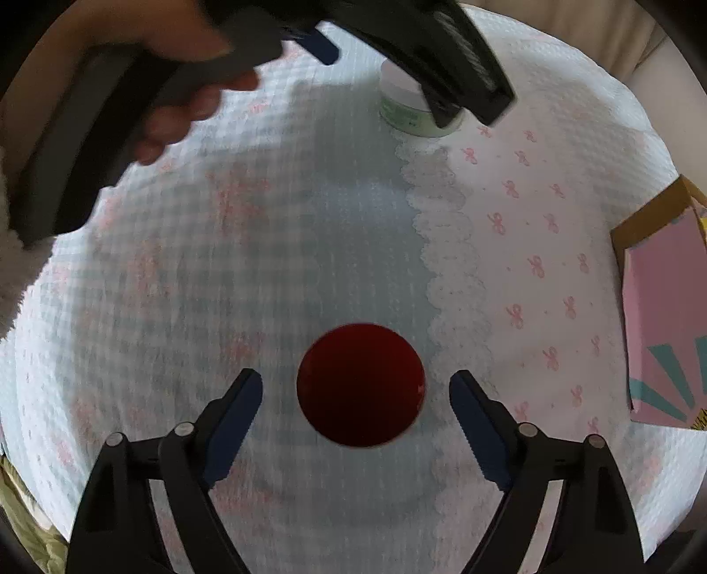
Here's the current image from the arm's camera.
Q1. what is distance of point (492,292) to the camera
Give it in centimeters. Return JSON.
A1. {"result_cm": 13.5}

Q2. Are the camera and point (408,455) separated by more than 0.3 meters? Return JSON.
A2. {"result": false}

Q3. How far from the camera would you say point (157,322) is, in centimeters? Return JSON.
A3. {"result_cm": 13.7}

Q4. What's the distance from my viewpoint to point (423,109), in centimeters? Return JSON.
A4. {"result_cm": 13.7}

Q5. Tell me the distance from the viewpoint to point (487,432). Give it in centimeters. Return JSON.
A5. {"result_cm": 7.2}

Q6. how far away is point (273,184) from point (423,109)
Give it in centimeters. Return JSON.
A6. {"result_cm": 10.8}

